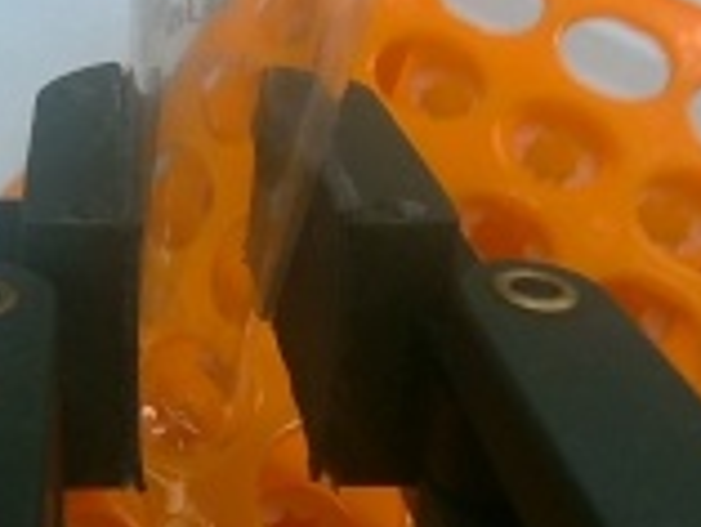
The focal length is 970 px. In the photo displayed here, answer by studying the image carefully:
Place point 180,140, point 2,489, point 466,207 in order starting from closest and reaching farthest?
point 2,489, point 180,140, point 466,207

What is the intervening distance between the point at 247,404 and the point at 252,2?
0.237 feet

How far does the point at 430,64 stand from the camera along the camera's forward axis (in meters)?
0.17

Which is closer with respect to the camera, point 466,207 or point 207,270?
point 207,270

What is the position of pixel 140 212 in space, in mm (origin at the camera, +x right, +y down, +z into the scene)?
(-17, -4, 80)

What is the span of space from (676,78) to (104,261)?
0.12m

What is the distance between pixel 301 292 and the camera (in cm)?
8.8

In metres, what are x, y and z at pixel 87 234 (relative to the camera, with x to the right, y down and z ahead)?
(-0.021, -0.002, 0.076)

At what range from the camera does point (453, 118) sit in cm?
15.9

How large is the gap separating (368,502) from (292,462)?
0.01 m

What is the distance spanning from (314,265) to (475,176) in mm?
73

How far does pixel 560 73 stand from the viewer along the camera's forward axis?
0.547 feet

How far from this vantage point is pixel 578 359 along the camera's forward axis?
0.238 ft

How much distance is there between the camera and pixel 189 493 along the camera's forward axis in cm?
12.3

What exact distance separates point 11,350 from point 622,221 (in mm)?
109

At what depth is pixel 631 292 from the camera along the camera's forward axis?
152 millimetres

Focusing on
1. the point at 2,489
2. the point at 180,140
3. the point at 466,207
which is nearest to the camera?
the point at 2,489

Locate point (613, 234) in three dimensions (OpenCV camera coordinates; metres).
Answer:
(0.037, -0.005, 0.153)

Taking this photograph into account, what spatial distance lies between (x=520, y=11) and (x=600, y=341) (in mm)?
111

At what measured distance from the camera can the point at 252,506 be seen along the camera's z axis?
12.4 cm

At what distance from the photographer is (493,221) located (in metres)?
0.15
